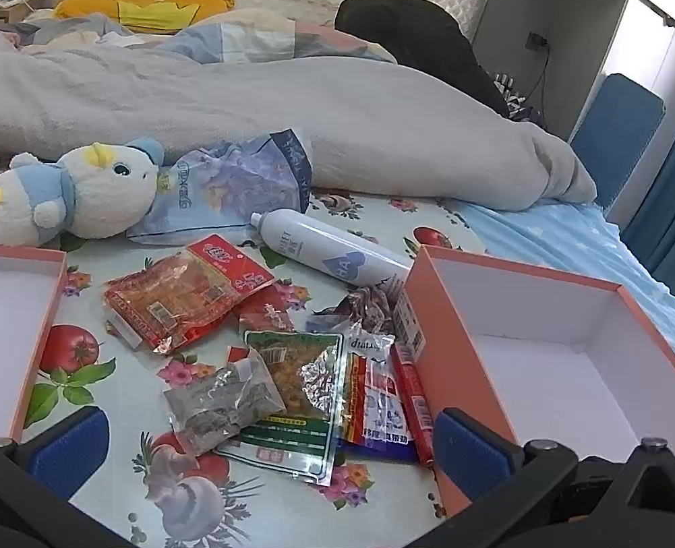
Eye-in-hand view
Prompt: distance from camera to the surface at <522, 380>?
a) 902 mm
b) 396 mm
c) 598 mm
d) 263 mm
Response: c

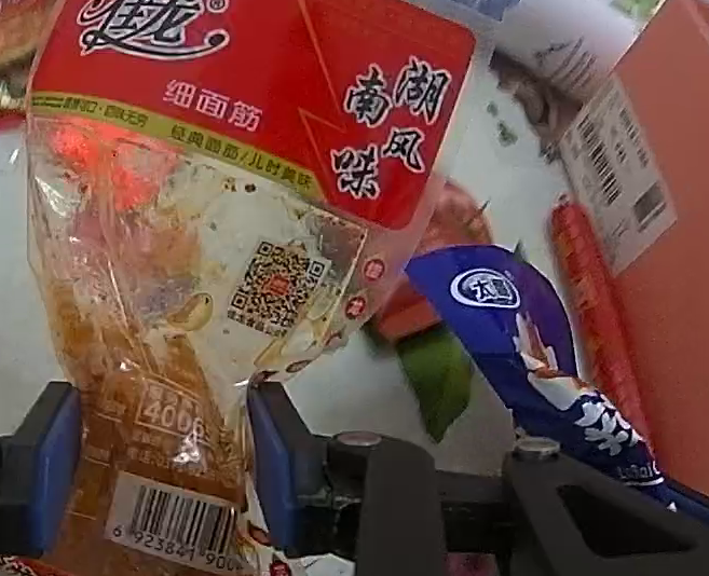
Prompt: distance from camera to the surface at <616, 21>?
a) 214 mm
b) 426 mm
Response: b

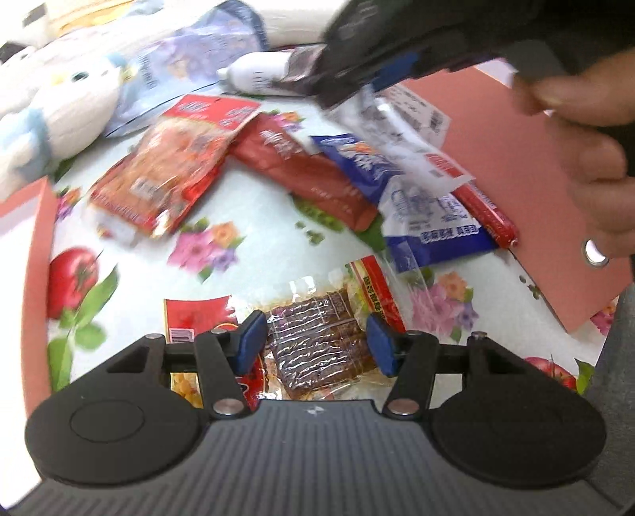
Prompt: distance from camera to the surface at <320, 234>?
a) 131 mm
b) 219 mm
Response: b

